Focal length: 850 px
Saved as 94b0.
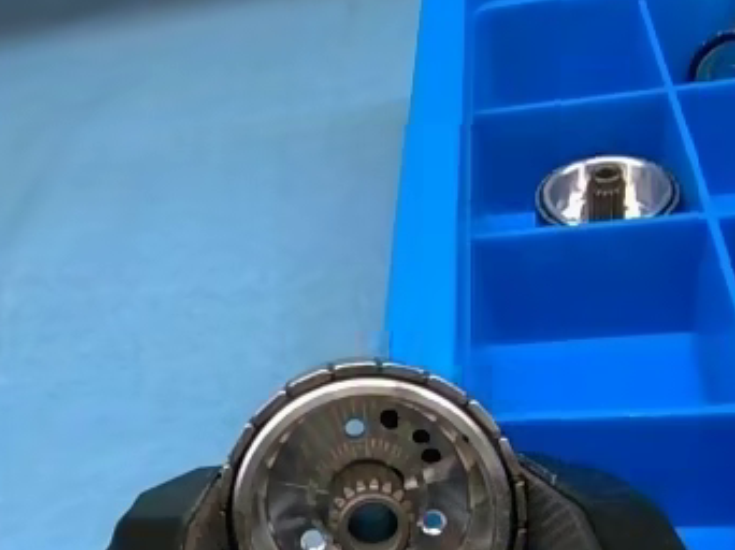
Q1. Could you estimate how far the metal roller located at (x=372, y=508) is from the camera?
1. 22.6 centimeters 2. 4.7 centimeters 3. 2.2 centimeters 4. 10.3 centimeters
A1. 4

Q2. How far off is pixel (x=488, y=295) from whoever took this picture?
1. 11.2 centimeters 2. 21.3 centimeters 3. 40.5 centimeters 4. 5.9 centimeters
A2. 2

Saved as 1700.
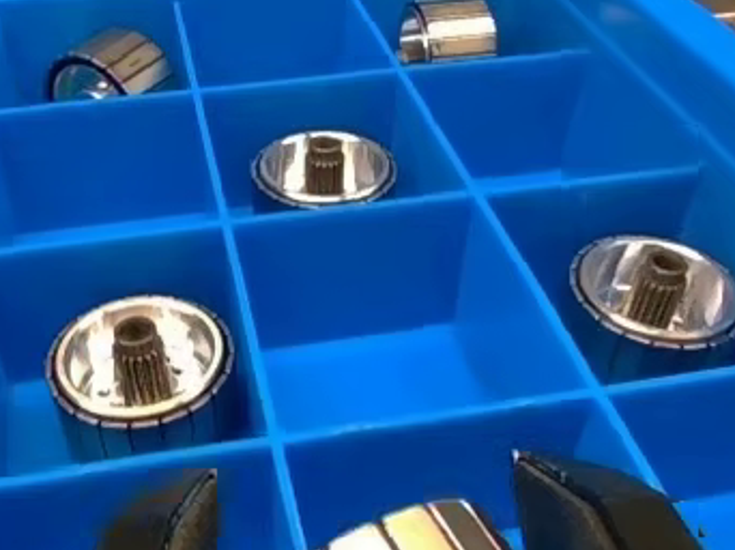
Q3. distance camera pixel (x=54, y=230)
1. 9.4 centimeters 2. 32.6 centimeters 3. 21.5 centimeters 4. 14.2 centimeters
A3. 3

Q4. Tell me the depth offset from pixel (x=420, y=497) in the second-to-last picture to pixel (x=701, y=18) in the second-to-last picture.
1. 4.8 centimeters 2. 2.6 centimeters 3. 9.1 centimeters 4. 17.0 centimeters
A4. 4

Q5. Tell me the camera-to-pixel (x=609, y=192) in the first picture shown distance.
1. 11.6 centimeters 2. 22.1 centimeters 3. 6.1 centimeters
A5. 2

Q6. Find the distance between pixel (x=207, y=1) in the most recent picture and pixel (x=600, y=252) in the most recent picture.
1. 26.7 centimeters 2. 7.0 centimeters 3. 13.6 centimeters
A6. 3

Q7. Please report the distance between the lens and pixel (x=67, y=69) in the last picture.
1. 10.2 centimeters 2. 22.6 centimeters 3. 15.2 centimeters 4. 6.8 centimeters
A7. 2

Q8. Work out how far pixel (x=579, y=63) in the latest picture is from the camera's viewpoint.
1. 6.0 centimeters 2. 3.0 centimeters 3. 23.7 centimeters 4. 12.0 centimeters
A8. 3

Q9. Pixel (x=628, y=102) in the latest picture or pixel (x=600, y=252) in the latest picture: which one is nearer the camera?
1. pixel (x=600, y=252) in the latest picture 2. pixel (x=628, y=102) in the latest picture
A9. 1

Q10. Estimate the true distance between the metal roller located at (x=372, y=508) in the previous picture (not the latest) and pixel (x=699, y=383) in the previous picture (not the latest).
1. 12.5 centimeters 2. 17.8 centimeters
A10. 1

